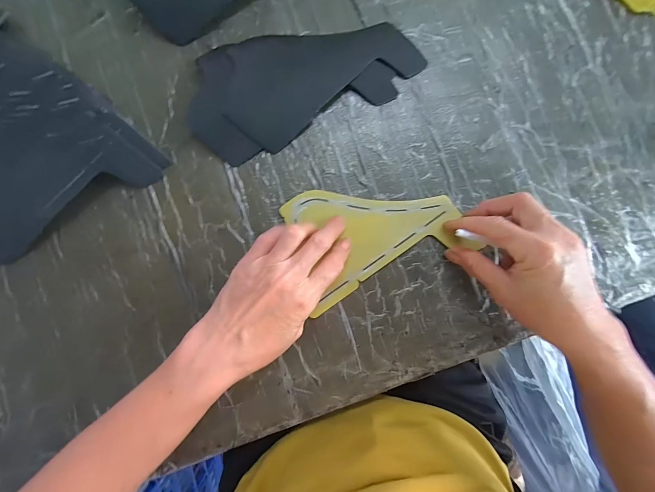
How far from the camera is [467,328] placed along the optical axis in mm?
282

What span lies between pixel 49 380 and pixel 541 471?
70.7 centimetres

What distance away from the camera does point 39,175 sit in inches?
10.75

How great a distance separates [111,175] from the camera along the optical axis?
28.1 centimetres

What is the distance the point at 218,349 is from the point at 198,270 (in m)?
0.106

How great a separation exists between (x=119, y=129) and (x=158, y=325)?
0.184 meters

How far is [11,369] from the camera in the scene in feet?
0.963

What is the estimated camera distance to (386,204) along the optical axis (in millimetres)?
290

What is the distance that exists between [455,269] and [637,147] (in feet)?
0.683

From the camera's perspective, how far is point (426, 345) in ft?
0.925

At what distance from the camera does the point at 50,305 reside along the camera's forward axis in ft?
0.957

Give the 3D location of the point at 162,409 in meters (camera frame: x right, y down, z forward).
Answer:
(-0.110, 0.109, 0.199)

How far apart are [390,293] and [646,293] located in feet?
0.775

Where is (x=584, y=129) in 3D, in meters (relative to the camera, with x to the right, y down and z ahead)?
(0.248, -0.112, 0.288)

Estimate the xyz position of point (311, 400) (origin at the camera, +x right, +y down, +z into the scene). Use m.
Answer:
(-0.015, 0.146, 0.282)

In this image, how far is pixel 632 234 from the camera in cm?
27.7

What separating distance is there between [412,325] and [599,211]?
0.206 m

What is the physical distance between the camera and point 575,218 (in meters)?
0.283
